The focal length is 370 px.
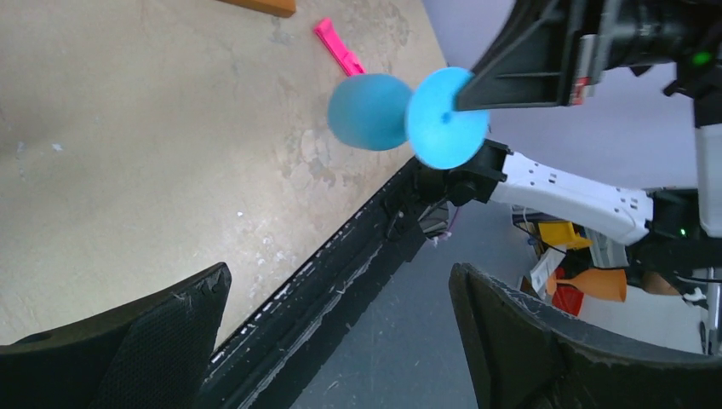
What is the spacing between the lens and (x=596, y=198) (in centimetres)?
46.7

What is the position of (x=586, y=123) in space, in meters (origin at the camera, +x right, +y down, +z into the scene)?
(0.417, -0.159, 0.689)

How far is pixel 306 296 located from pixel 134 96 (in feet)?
0.92

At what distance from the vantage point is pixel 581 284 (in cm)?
92.3

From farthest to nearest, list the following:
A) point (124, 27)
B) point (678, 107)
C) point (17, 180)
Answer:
point (678, 107), point (124, 27), point (17, 180)

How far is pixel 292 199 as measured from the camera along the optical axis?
45.1cm

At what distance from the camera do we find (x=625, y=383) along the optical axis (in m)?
0.06

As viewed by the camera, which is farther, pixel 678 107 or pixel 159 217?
pixel 678 107

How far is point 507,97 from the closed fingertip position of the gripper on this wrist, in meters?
0.21

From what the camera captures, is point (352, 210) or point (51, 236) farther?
point (352, 210)

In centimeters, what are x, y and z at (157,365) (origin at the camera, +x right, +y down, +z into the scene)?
(-5.5, 4.1, 9.5)

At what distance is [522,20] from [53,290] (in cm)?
41.9

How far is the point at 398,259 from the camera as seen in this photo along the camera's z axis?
565mm

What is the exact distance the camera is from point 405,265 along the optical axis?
578 mm

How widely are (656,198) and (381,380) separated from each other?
1.442 feet

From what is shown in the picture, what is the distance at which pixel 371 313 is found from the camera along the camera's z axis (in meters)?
0.52

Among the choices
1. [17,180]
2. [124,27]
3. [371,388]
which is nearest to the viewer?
[17,180]

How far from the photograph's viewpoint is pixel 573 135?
0.71 metres

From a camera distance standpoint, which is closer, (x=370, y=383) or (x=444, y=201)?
(x=370, y=383)

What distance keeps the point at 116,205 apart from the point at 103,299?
0.08m

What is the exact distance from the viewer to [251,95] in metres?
0.42

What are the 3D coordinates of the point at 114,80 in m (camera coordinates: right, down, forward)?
(-0.228, -0.115, 0.327)

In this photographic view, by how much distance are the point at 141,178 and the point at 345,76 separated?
1.005 feet

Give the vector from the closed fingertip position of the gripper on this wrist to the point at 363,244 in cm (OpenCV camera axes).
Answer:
(0.4, 2.7, 37.7)

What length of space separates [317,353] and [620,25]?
0.44 metres

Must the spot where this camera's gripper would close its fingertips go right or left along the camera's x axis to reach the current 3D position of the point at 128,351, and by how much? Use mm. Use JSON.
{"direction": "left", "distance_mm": 47}

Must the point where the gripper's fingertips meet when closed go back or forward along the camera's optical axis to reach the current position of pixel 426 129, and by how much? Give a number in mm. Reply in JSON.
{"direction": "forward", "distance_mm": 122}
